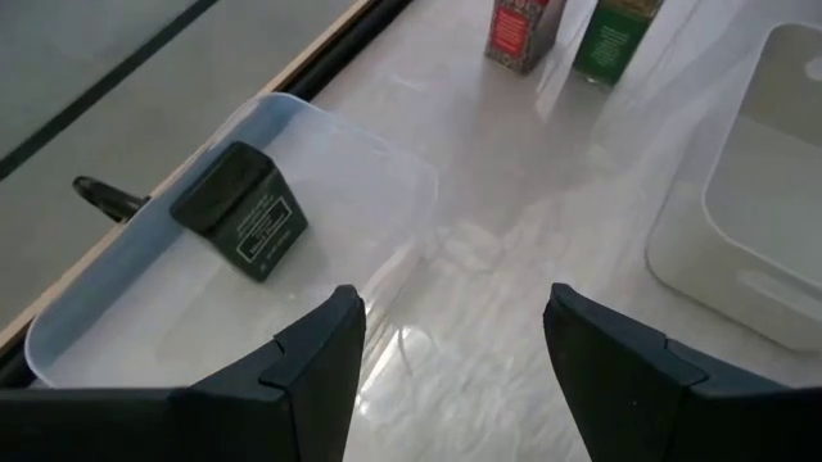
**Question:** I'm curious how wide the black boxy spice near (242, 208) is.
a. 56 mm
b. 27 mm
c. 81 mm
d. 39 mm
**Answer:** a.

